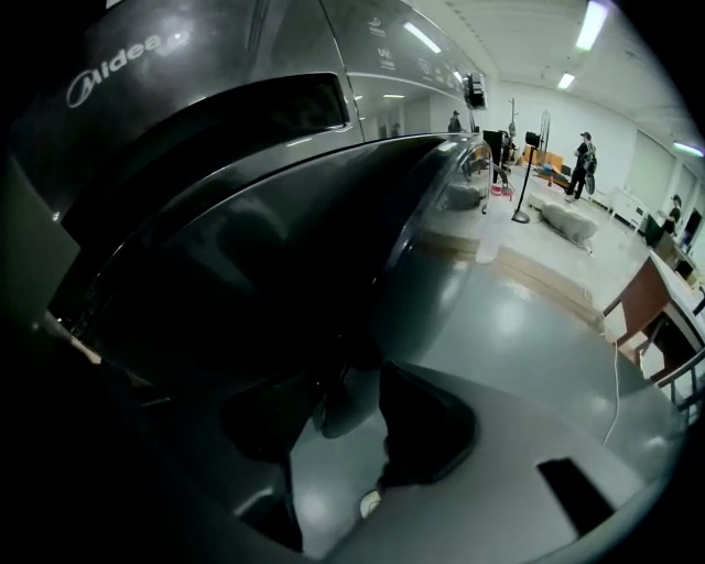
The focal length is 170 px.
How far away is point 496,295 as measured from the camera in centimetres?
76.6

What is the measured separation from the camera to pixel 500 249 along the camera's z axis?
43.46 inches

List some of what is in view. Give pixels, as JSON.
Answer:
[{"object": "grey handle lobe", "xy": [343, 398]}]

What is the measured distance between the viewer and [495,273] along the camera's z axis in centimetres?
89.7

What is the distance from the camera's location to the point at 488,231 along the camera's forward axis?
84.2 cm

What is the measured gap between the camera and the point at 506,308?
69.6 centimetres

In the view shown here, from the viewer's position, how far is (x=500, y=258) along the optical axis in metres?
1.012

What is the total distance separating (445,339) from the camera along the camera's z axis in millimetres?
667
